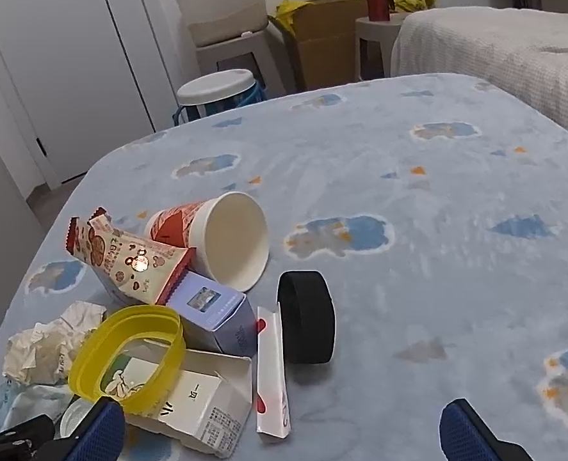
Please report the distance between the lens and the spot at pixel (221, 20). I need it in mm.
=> 1374 millimeters
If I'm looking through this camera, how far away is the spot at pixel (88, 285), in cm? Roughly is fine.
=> 34 centimeters
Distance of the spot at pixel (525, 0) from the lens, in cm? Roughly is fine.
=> 135 centimeters
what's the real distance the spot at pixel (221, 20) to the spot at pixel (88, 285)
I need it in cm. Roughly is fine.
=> 136 centimeters
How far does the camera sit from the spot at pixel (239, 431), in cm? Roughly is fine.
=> 19 centimeters
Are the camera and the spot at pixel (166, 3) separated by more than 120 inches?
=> no
